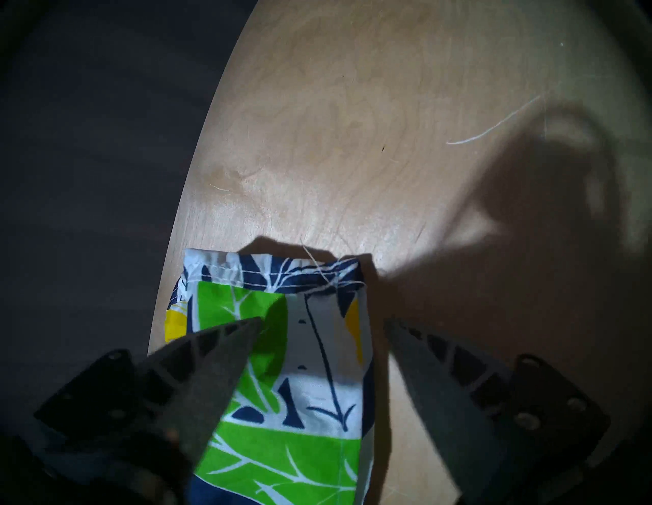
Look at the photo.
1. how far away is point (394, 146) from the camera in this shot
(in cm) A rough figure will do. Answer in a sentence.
From the lens, point (394, 146) is about 13 cm away.
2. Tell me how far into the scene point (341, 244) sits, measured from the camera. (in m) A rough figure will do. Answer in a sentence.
In camera coordinates, point (341, 244) has a depth of 0.14 m.
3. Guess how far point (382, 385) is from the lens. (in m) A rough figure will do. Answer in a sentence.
Measured from the camera, point (382, 385) is 0.12 m away.
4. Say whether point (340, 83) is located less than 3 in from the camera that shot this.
No
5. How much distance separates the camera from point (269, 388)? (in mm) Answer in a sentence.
The distance between the lens and point (269, 388) is 104 mm.
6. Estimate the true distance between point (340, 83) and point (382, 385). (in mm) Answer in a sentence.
As the crow flies, point (340, 83) to point (382, 385) is 182 mm.
